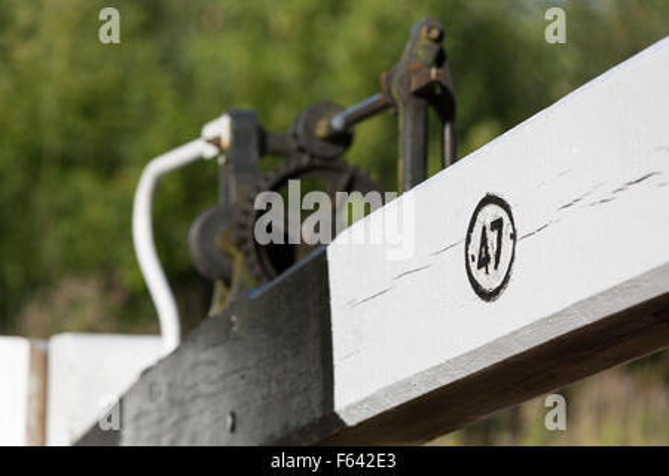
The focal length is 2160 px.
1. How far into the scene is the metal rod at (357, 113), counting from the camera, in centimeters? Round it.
Somewhere near 484 centimeters.
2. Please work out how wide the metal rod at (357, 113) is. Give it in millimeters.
37 millimeters or so.
